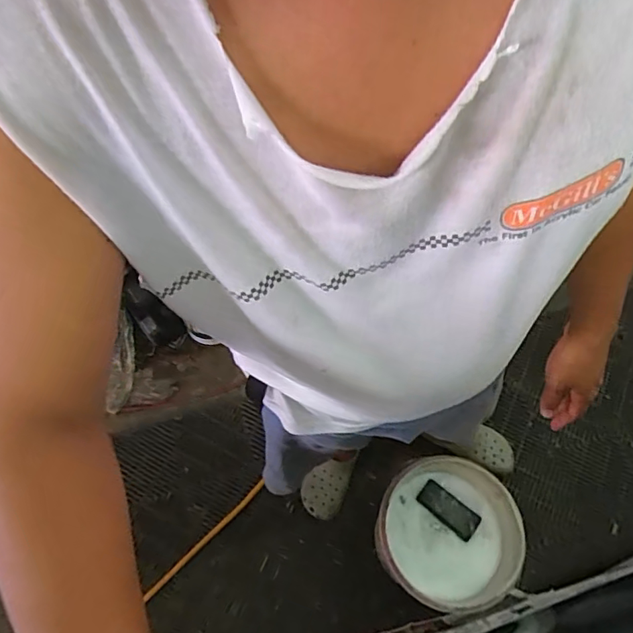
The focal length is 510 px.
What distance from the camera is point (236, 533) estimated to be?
132.2cm

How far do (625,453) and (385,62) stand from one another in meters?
1.60

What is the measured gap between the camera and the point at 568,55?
0.735 ft

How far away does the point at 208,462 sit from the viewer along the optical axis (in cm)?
141.8

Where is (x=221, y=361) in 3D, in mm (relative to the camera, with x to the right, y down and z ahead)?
(-310, 148, 1654)

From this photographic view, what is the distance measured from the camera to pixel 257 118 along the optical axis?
8.58 inches

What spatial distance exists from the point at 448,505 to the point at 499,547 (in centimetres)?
13.4

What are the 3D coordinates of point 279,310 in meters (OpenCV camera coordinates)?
(-0.024, -0.004, 0.334)

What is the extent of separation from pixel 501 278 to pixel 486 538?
0.99 m

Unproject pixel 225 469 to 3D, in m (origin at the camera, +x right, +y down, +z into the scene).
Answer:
(-0.255, 0.428, 1.421)

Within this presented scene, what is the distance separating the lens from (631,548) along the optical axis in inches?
52.07

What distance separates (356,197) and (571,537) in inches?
55.45

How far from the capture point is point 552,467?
142.7cm

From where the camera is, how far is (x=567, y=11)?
0.21 meters

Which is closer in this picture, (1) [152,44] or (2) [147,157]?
(1) [152,44]

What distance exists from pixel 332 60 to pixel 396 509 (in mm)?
1114

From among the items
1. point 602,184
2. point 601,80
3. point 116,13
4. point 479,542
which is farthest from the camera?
point 479,542

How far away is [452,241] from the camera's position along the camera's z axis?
307 millimetres

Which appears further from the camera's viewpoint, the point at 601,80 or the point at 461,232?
the point at 461,232

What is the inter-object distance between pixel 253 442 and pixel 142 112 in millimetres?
1334

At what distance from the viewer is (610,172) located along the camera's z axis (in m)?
0.28

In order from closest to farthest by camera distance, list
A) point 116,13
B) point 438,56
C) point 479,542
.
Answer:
point 116,13
point 438,56
point 479,542

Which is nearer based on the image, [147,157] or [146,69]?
[146,69]
